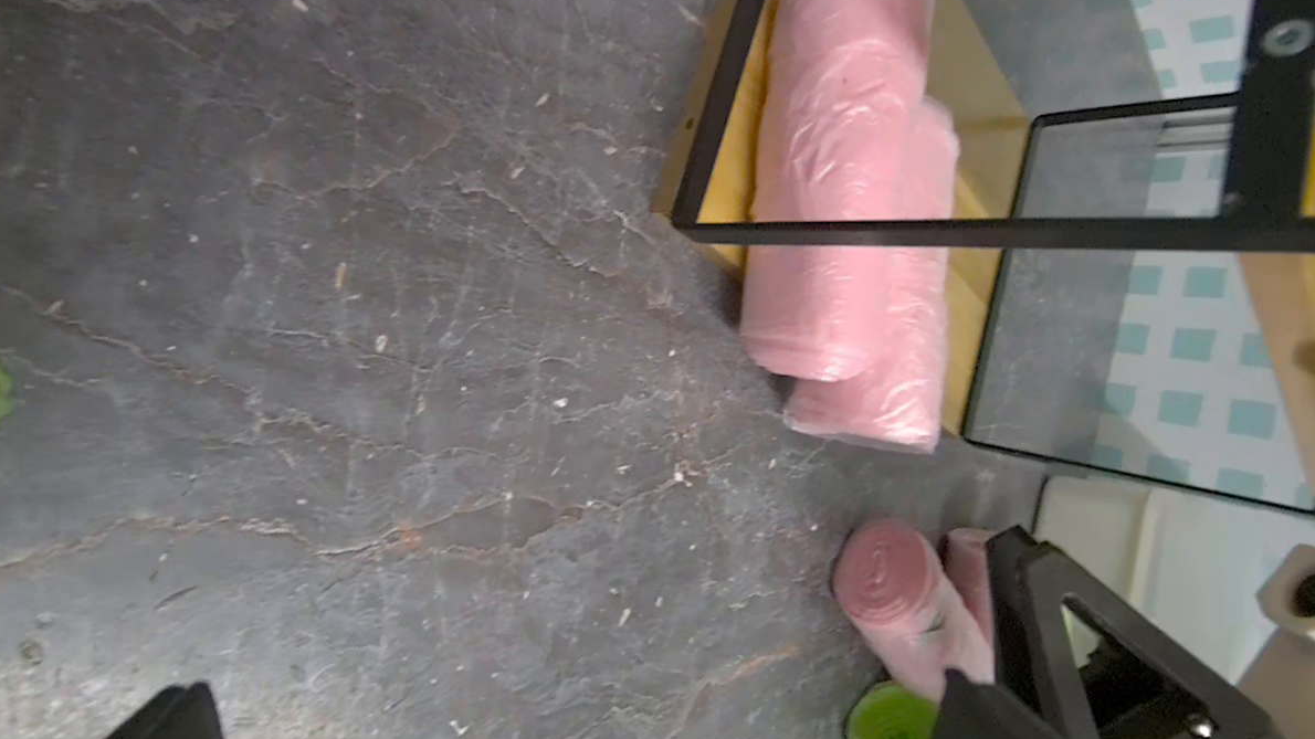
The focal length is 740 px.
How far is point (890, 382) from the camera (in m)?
0.292
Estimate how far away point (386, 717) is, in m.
0.224
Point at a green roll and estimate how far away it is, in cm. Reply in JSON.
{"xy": [891, 720], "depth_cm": 40.4}
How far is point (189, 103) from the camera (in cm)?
17.7
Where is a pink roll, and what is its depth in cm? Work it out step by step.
Pixel: (898, 597)
Edge pixels: (865, 640), (954, 586)
Apparent size = sqrt((954 - 865)^2 + (640 - 586)^2) = 104 px
Actual size: about 5.1 cm
Distance = focal length * actual size / apparent size = 740 * 5.1 / 104 = 36.3 cm
